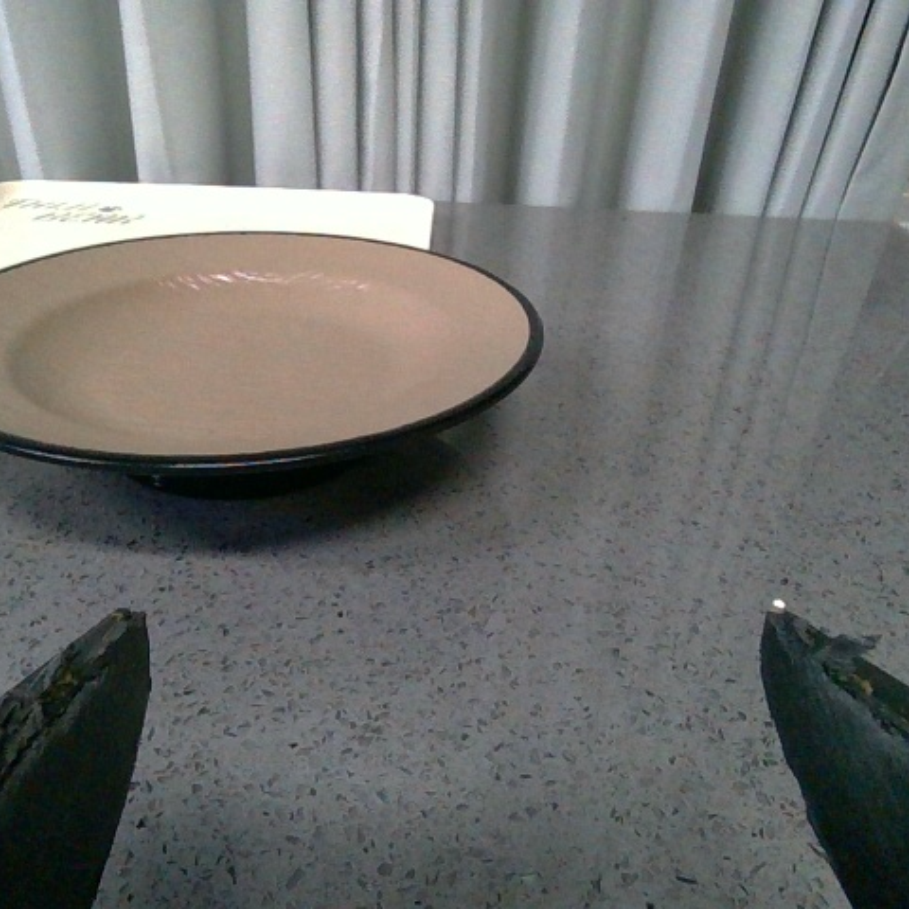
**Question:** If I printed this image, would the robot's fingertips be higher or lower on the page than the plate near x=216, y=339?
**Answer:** In the image, the robot's fingertips appear lower than the plate near x=216, y=339.

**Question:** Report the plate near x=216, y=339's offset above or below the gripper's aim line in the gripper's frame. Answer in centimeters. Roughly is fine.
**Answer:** Shift 5 cm down.

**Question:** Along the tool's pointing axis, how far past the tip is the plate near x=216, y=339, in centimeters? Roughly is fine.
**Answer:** 23 cm ahead.

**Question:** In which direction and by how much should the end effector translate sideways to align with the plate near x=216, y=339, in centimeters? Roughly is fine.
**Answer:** It comes to 8 cm left.

